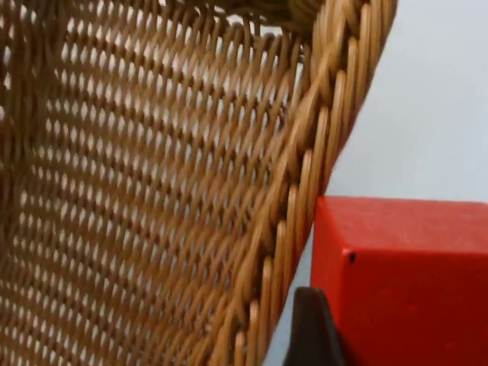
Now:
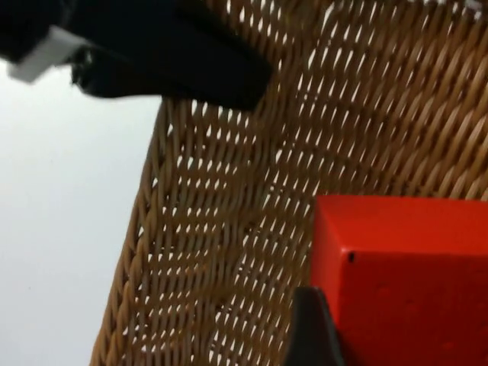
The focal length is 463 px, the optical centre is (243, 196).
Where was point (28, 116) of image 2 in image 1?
out of view
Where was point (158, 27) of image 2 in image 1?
out of view
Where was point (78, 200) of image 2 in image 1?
out of view
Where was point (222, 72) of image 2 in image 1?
out of view
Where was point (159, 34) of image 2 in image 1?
out of view
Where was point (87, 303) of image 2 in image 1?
out of view
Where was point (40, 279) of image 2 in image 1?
out of view
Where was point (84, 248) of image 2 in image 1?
out of view
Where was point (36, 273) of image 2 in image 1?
out of view
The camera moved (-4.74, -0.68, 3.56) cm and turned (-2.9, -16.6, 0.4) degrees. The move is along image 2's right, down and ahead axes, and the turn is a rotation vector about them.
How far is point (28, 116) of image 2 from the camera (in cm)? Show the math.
Same point in image 1: out of view, so can't triangulate
Depth ≈ 37.4 cm
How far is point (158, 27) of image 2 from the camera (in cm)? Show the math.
Same point in image 1: out of view, so can't triangulate
Depth ≈ 14.5 cm
